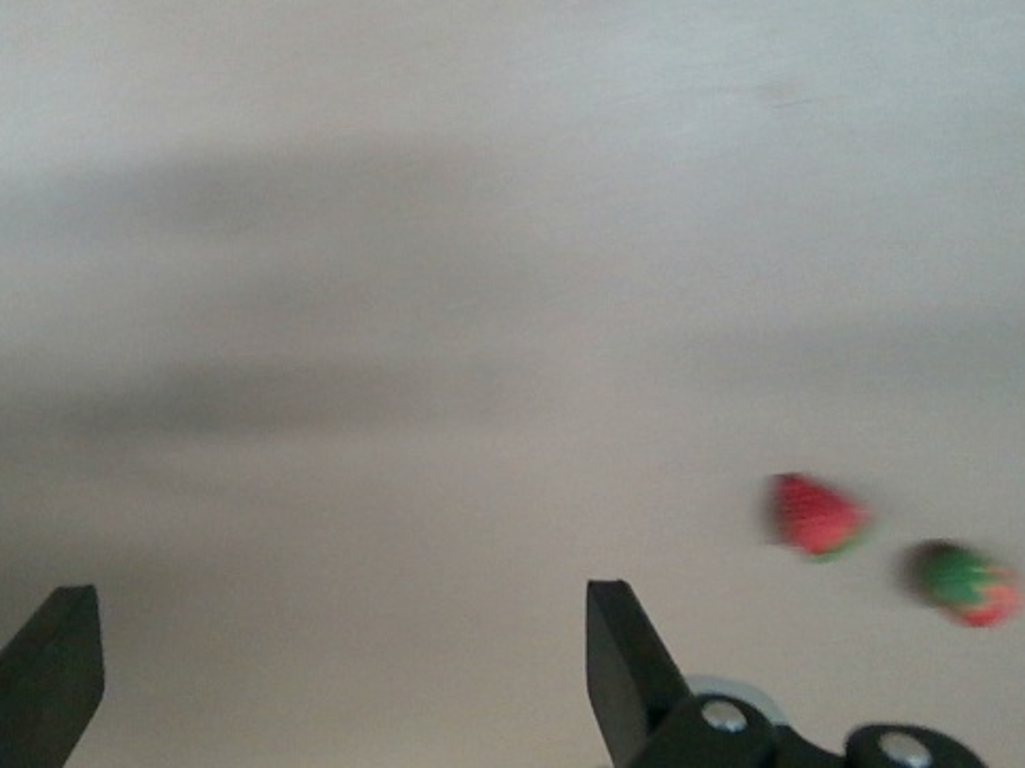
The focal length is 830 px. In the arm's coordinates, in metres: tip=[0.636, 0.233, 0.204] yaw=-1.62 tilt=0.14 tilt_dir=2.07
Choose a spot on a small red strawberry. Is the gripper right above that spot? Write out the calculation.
Small red strawberry: pixel (821, 520)
Going straight down, the gripper lands at: (427, 338)
Gap right in the image ~ 0.168 m
Gap up in the image ~ -0.072 m
Image right, in the arm's axes = (cos(yaw), sin(yaw)) = (cos(-1.62), sin(-1.62)) = (-0.049, -0.999)
Image up, in the arm's axes = (-sin(yaw), cos(yaw)) = (0.999, -0.049)
Move = gap right * image right + gap up * image up = 0.168 * (-0.049, -0.999) + (-0.072) * (0.999, -0.049) = (-0.080, -0.164) m
Goal = tip + move = (0.636, 0.233) + (-0.080, -0.164) = (0.556, 0.069) m
Length of the move = sqrt((-0.080)**2 + (-0.164)**2) = 0.182 m
Lined up (within 0.02 m)? 0.182 >= 0.02, so no
